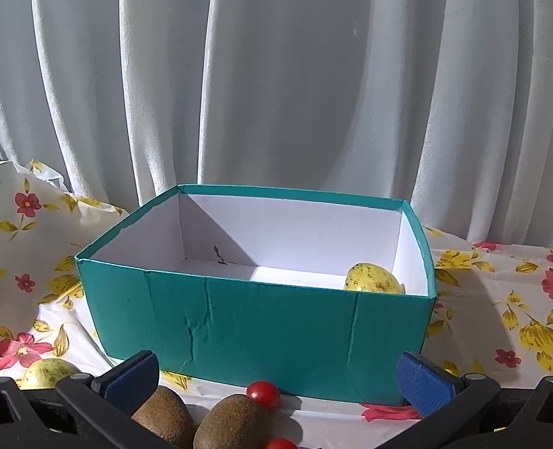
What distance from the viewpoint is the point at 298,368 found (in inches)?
10.44

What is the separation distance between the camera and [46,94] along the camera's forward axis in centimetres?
48.7

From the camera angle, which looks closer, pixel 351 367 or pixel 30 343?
pixel 351 367

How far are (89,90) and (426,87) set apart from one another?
1.781 feet

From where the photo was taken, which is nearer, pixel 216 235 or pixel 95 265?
pixel 95 265

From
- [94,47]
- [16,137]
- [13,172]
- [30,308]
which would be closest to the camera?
[30,308]

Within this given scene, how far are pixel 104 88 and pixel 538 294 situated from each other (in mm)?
749

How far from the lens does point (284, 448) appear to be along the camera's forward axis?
8.33 inches

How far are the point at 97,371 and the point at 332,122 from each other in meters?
0.455

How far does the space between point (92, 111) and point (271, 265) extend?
410mm

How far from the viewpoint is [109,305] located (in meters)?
0.284

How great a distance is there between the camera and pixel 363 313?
9.25 inches

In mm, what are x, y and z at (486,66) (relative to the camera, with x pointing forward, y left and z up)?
(445, -311, 246)

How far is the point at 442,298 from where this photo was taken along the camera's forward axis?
0.409 metres

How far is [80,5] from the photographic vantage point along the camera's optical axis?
0.460 meters

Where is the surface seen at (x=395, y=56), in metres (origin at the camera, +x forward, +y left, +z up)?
(0.472, -0.170, 0.249)

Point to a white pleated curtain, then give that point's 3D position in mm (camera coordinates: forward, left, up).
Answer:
(272, 75), at (500, 6, 217)

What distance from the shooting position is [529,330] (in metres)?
0.341
